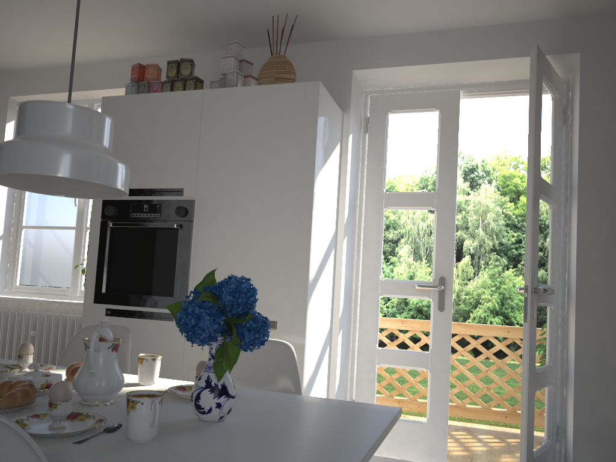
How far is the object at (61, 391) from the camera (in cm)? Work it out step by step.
Edges: (48, 391), (72, 391)
Actual size ≈ 5.1 cm
Size in pixels = 72 − 48 = 24 px
Focal length ≈ 530 px
Distance from the camera = focal length × actual size / size in pixels = 530 × 5.1 / 24 = 112.6 cm
